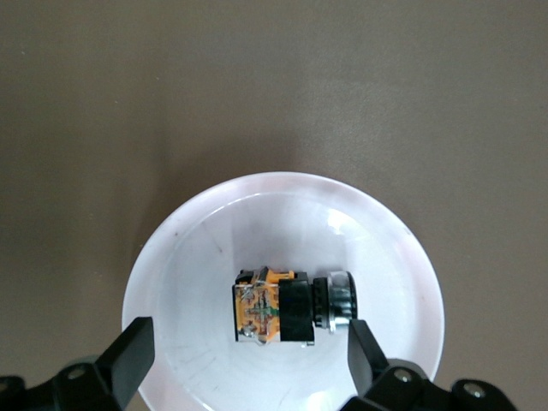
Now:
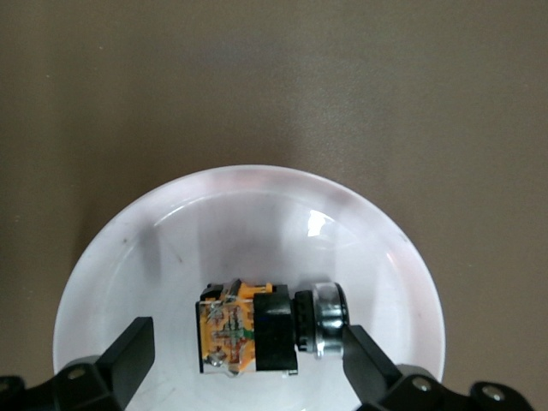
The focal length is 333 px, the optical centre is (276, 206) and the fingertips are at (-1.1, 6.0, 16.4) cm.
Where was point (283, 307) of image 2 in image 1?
[302, 291]
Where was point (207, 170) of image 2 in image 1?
[242, 177]
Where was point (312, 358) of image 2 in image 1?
[326, 332]
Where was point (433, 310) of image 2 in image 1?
[435, 294]
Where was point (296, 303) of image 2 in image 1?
[314, 288]
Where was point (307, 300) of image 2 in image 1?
[323, 285]
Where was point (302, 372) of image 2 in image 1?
[318, 343]
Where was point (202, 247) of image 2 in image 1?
[238, 239]
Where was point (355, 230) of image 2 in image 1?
[366, 226]
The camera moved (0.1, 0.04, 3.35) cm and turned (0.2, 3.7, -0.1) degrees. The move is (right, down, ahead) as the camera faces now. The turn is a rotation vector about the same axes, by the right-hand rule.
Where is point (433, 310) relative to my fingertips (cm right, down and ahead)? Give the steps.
Match in image 1: (435, 294)
Lens distortion: small
Without the rotation = (435, 294) rotated by (-0.2, -3.7, 0.1) degrees = (409, 293)
Disparity in x = 409 - 433 = -24 px
Pixels from centre = 409 - 276 = 133 px
Depth = (focal length × move right - pixels from centre × move ahead) / disparity = (333 × 0.1 - 133 × 3.35) / (-24) = (33.3 - 445.55) / (-24) = -412.25 / (-24) = 17.2 cm
Right of the camera = (x - centre x) × depth / focal length = (433 - 276) × 17.2 / 333 = 8.1 cm
Down from the camera = (y - centre y) × depth / focal length = (310 - 206) × 17.2 / 333 = 5.4 cm
From the fingertips = (right, down, depth) - fingertips = (8.1, 5.4, 17.2) - (-1.1, 6.0, 16.4) = (9.2, -0.6, 0.8) cm
Between the fingers? no
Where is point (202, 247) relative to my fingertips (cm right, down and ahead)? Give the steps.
Match in image 1: (238, 239)
Lens distortion: small
Without the rotation = (238, 239) rotated by (-0.2, -3.7, 0.1) degrees = (216, 240)
Disparity in x = 216 - 202 = 14 px
Pixels from centre = 216 - 276 = -60 px
Depth = (focal length × move right - pixels from centre × move ahead) / disparity = (333 × 0.1 - (-60) × 3.35) / 14 = (33.3 - (-201)) / 14 = 234.3 / 14 = 16.7 cm
Right of the camera = (x - centre x) × depth / focal length = (202 - 276) × 16.7 / 333 = -3.7 cm
Down from the camera = (y - centre y) × depth / focal length = (247 - 206) × 16.7 / 333 = 2.1 cm
From the fingertips = (right, down, depth) - fingertips = (-3.7, 2.1, 16.7) - (-1.1, 6.0, 16.4) = (-2.6, -3.9, 0.3) cm
Between the fingers? no
